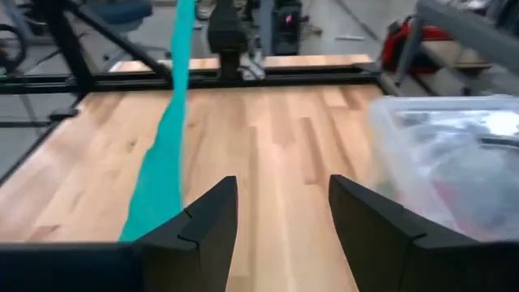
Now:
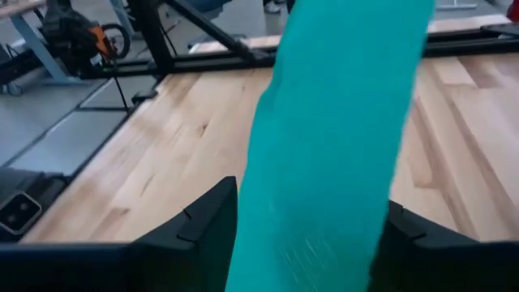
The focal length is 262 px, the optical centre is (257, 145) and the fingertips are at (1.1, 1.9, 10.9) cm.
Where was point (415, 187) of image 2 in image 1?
[303, 184]
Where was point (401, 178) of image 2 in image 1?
[295, 178]
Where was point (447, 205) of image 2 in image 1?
[325, 197]
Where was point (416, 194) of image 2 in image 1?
[304, 189]
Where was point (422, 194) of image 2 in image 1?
[308, 189]
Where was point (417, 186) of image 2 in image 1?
[305, 183]
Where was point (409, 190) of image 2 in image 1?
[300, 186]
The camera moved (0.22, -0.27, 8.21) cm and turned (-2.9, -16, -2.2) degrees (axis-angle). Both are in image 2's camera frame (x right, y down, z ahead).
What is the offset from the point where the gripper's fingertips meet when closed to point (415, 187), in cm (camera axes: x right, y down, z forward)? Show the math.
Match in image 1: (303, 184)
Lens distortion: small, but the shift is too small to rely on once the turn is undone
Depth ~ 30.4 cm
Right of the camera ~ 18.5 cm
Down from the camera ~ 5.0 cm
Offset = (right, down, depth) - fingertips = (18.5, 5.0, 30.4) - (1.1, 1.9, 10.9) = (17.4, 3.1, 19.5) cm
Between the fingers? no
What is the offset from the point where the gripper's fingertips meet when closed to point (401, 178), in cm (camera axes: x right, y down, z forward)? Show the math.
Match in image 1: (295, 178)
Lens distortion: small, but the shift is too small to rely on once the turn is undone
Depth ~ 31.7 cm
Right of the camera ~ 17.6 cm
Down from the camera ~ 4.1 cm
Offset = (right, down, depth) - fingertips = (17.6, 4.1, 31.7) - (1.1, 1.9, 10.9) = (16.5, 2.2, 20.8) cm
Between the fingers? no
